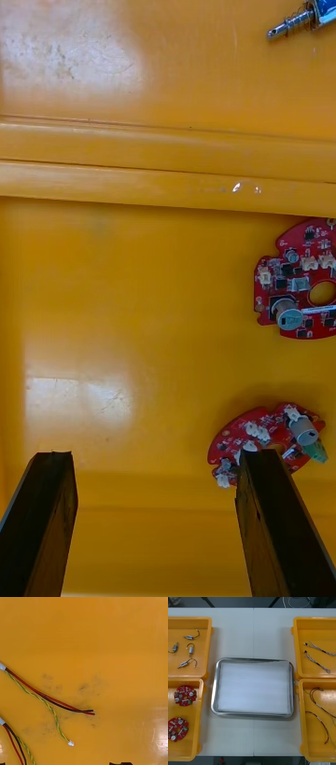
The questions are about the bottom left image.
the spot at pixel 15,733 depth estimate (m)	0.231
deeper of the spot at pixel 85,630 and the spot at pixel 145,722	spot at pixel 145,722
distance the spot at pixel 85,630 to the spot at pixel 107,665 (m)	0.039
measured distance the spot at pixel 15,733 to the spot at pixel 126,681 (m)	0.121
dist the spot at pixel 48,635 to the spot at pixel 145,722 (m)	0.128
the spot at pixel 57,747 z distance from camera (m)	0.240
the spot at pixel 126,681 z distance from camera (m)	0.219
